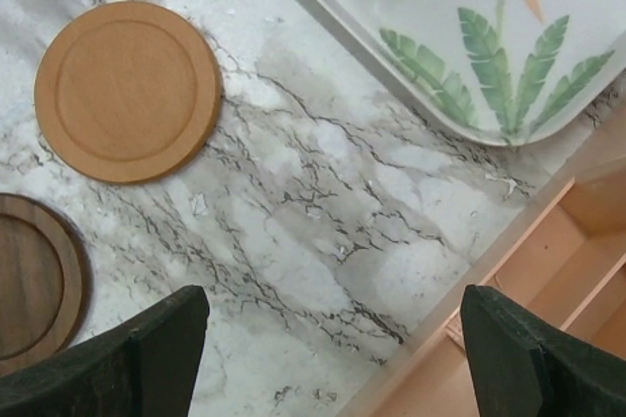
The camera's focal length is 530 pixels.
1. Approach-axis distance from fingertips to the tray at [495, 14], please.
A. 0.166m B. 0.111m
A
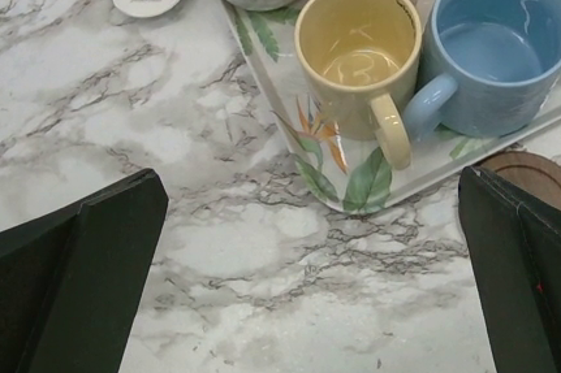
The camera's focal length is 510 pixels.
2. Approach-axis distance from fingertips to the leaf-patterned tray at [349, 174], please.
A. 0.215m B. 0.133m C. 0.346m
B
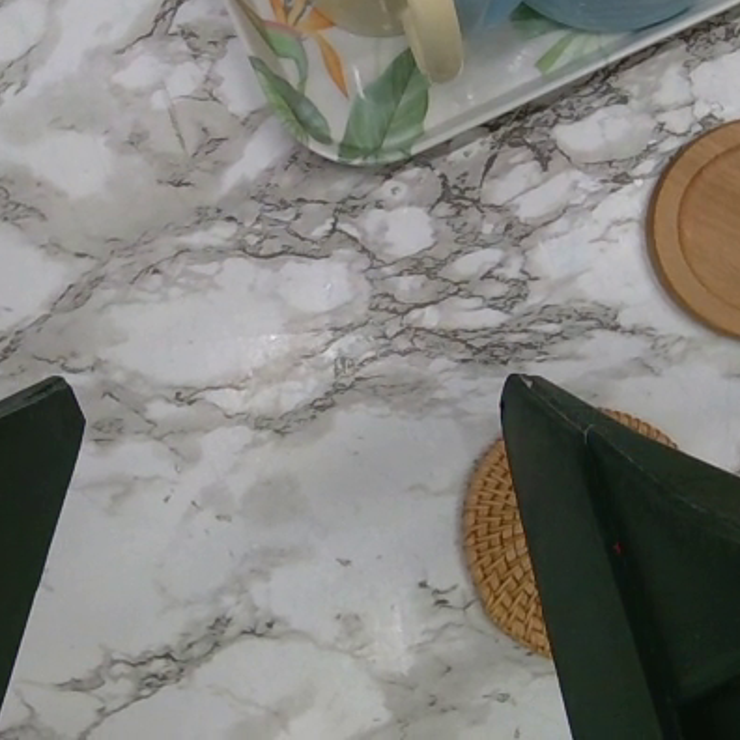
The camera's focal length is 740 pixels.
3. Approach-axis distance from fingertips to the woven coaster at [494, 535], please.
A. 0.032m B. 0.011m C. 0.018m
A
